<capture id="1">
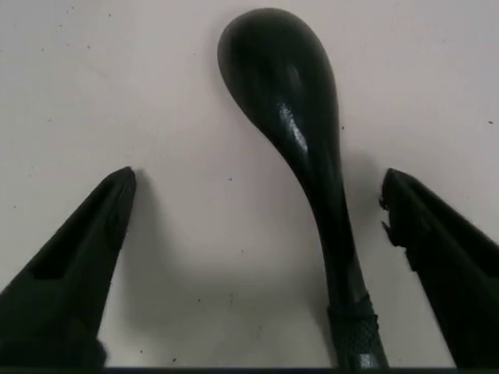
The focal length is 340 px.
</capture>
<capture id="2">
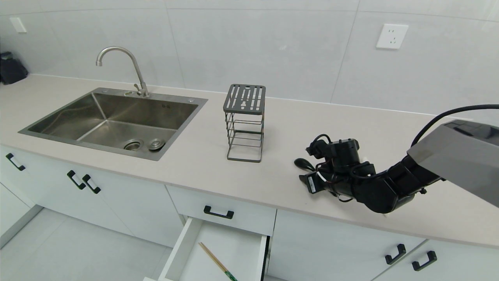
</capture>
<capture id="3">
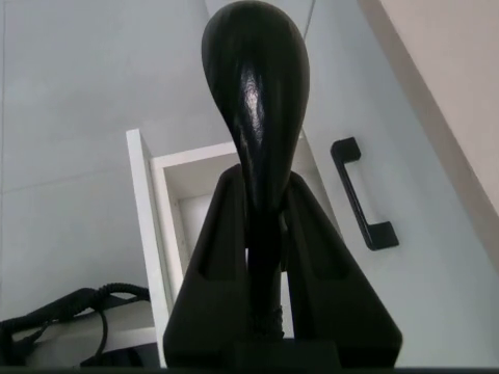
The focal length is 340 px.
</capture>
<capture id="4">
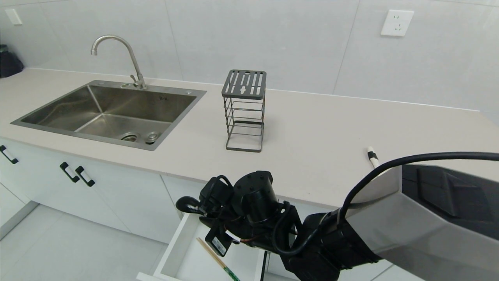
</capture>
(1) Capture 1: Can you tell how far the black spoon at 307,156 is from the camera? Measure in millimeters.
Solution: 115
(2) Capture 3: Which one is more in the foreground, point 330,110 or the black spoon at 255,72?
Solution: black spoon at 255,72
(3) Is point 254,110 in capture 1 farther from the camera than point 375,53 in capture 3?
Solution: nope
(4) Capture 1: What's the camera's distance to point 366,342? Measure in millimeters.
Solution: 119
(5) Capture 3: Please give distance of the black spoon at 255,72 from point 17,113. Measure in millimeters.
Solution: 1275
